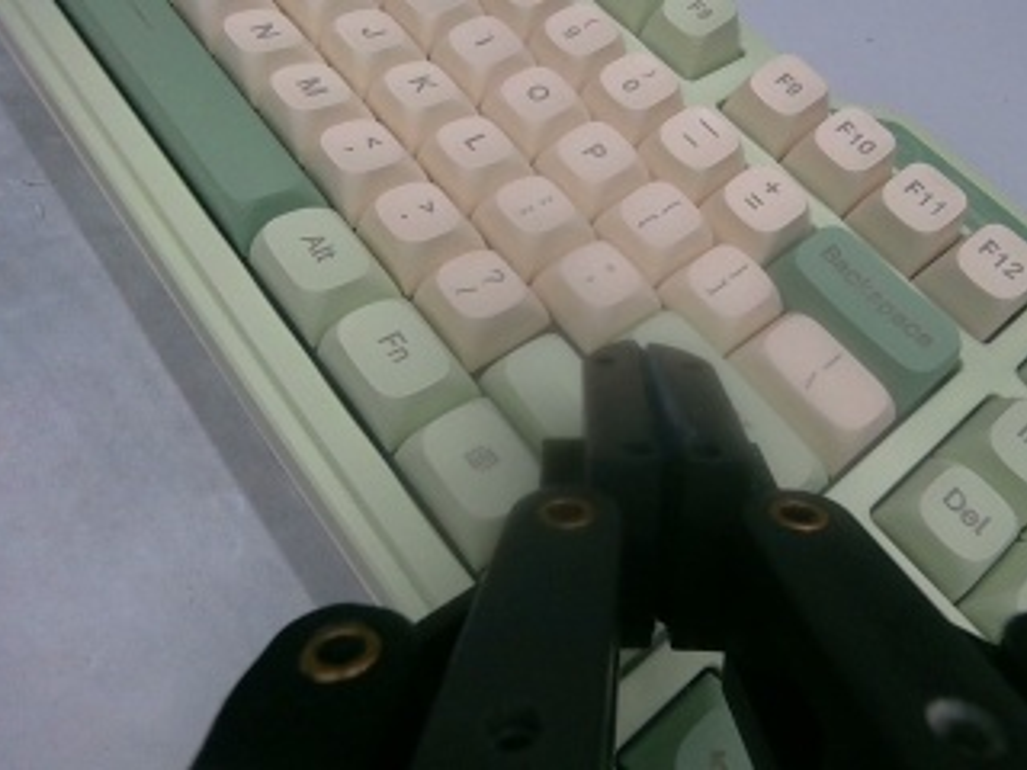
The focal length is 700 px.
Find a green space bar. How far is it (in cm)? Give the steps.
Location: (242, 171)
Endpoints: (154, 131), (227, 78)
Size in the image = √((227 − 154)² + (131 − 78)²) = 90 px
Actual size ≈ 1.7 cm
Depth = focal length × actual size ÷ size in the image = 700 × 1.7 ÷ 90 = 13.2 cm
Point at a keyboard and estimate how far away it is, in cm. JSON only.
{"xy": [444, 190], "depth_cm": 13.4}
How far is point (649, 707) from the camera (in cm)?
9.3
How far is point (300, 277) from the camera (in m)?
0.114
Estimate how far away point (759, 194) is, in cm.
13.6
